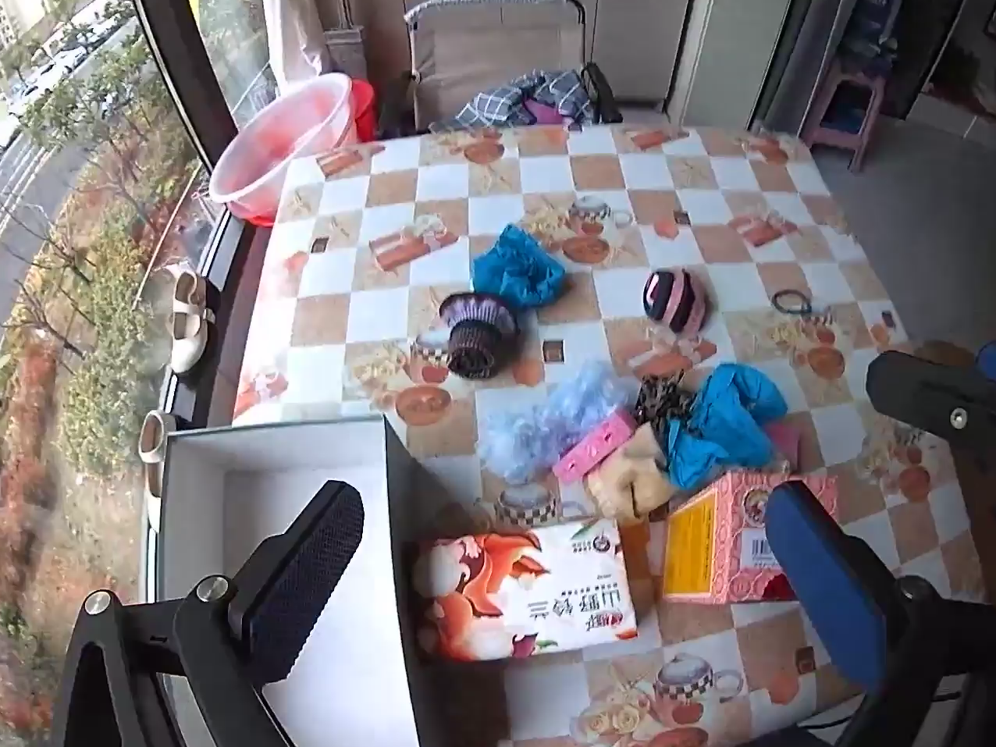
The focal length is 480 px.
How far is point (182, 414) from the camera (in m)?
0.762
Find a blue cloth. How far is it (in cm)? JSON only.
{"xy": [516, 272], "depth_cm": 44.0}
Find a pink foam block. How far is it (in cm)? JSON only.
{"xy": [615, 430], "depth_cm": 33.8}
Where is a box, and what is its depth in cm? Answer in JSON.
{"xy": [720, 557], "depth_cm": 23.1}
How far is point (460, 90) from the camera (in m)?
0.987
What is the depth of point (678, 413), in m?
0.387
